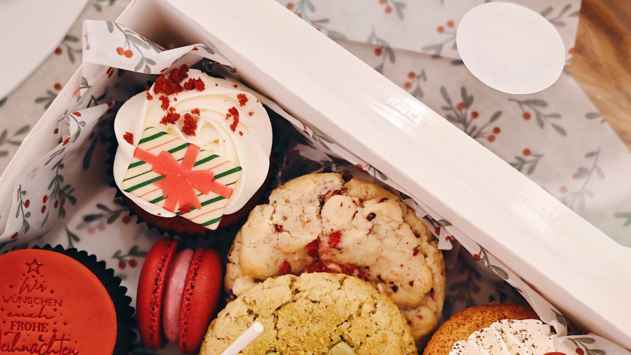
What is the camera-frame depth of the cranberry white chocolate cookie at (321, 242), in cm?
49.3
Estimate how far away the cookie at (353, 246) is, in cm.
49.3
